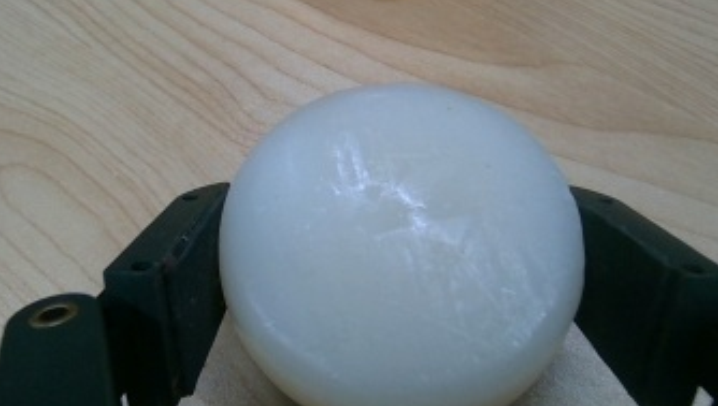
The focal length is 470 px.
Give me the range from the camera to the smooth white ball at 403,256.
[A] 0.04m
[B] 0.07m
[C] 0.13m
B
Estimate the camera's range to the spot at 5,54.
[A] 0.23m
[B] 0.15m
B
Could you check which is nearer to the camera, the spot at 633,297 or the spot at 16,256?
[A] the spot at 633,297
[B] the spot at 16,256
A
